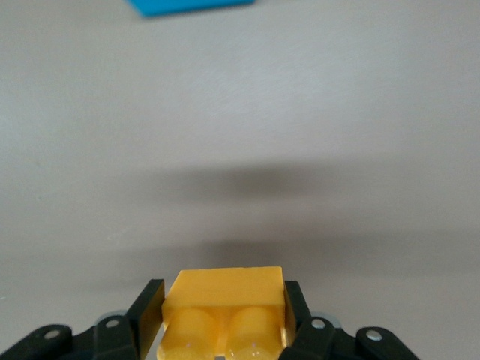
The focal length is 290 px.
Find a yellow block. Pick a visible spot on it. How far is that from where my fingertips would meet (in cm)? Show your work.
Where the fingertips would meet: at (224, 293), depth ≈ 16.4 cm
Yellow block: at (222, 311), depth ≈ 13.8 cm
Forward = object depth − fingertip depth = 13.8 − 16.4 = -2.6 cm
Right of the fingertips ≈ 0.1 cm
Down from the fingertips ≈ -0.1 cm
Distance = √(forward² + right² + down²) = √((-2.6)² + 0.1² + (-0.1)²) = 2.6 cm
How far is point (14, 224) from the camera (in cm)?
26.9
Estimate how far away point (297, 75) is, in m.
0.23
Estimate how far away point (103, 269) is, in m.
0.27
